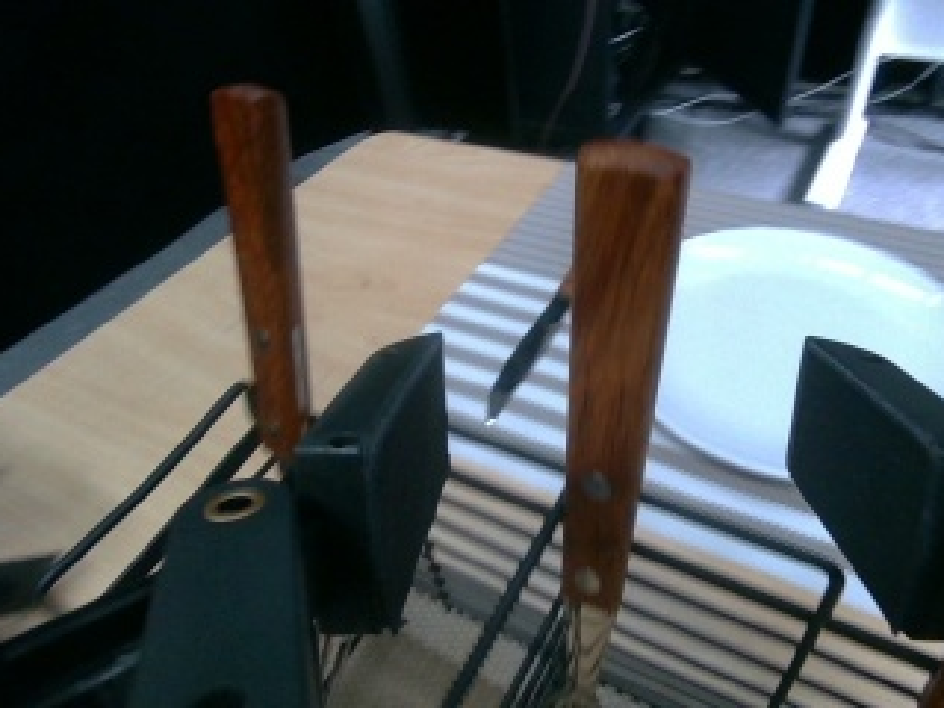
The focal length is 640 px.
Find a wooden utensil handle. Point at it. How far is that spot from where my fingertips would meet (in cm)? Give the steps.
Where the fingertips would meet: pixel (607, 390), depth: about 11.2 cm
Wooden utensil handle: pixel (252, 113), depth: about 14.2 cm
Forward = object depth - fingertip depth = 14.2 - 11.2 = 3.0 cm
Right of the fingertips: about -7.6 cm
Down from the fingertips: about -6.0 cm
Total distance = sqrt(forward^2 + right^2 + down^2) = sqrt(3.0^2 + (-7.6)^2 + (-6.0)^2) = 10.1 cm
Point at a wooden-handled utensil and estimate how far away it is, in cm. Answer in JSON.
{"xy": [632, 175], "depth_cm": 9.0}
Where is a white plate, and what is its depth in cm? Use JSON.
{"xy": [777, 287], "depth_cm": 40.5}
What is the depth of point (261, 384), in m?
0.170
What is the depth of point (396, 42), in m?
1.387
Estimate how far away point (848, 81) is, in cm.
194.3
